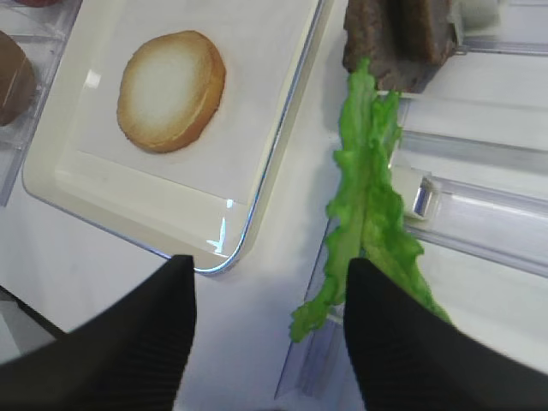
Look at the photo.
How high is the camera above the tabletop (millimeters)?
about 235 millimeters
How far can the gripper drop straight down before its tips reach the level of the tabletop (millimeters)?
about 126 millimeters
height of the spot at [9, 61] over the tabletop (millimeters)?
about 38 millimeters
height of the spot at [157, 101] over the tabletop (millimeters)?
about 20 millimeters
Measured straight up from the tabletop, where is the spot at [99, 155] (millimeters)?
about 0 millimeters
